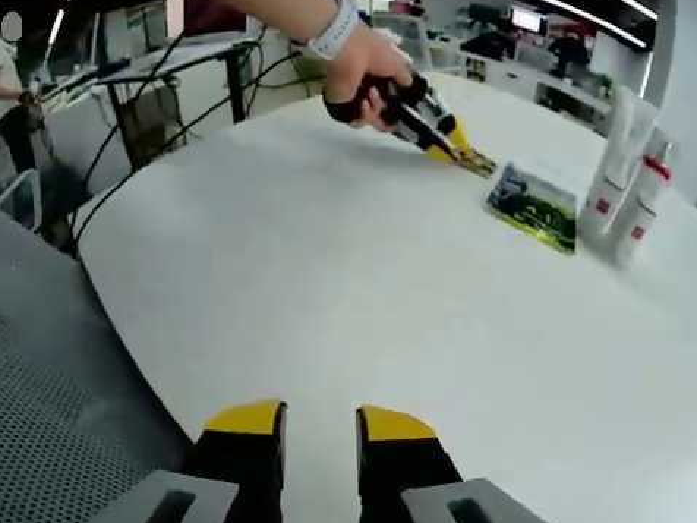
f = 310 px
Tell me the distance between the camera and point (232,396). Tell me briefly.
Roughly 6.3 in.

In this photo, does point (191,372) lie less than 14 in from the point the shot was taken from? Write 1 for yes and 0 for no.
1

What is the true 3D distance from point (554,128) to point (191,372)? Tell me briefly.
34.6 in

